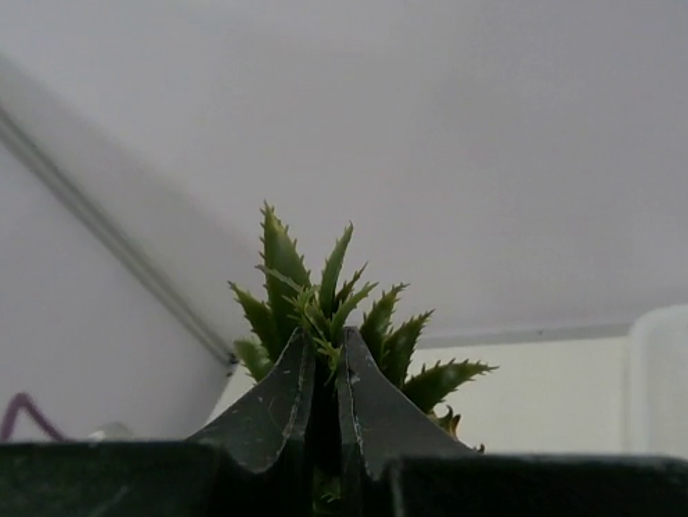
Which is the more distant of the point at <594, 45> and the point at <448, 312>?
point at <448, 312>
For this image, is the camera closer to the point at <413, 313> or not, when compared with the point at <653, 230>?
no
Depth reading at the point at <96, 512> in cm?
3.1
In this picture, how far from the camera is the point at <168, 7> in cm?
58.9
Work out how far the point at <300, 406> is from the camera's viewpoint. Use cm.
9.0
How far is it from the point at <413, 313> over to the point at <594, 45> in cm?
44.4
Could you work out the distance between the point at <448, 312> and the point at <168, 7> in cm?
52.0
Give the 3D distance separating the point at <300, 406> and the point at <96, 512>. Use cm.
6.0
